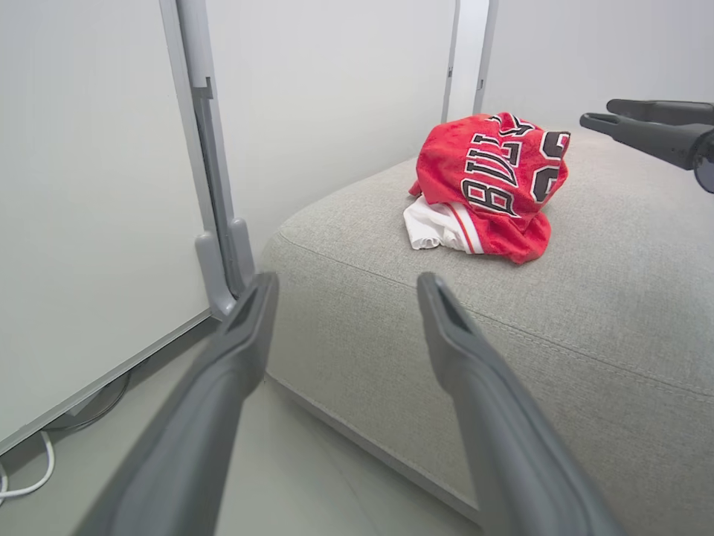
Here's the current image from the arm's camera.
estimated depth of the spot at (66, 461)	55 cm
estimated depth of the spot at (473, 155)	37 cm
estimated depth of the spot at (606, 281)	33 cm
estimated depth of the spot at (581, 184)	52 cm
estimated depth of the spot at (573, 22)	105 cm
estimated depth of the spot at (257, 150)	73 cm
camera-to-spot at (370, 340) distance	39 cm
